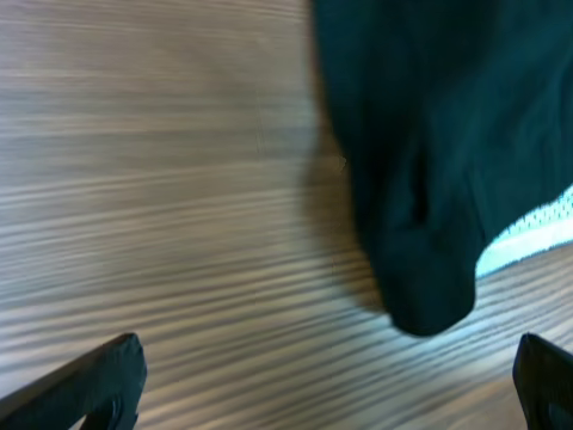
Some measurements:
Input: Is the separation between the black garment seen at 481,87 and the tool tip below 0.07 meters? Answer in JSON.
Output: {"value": false}
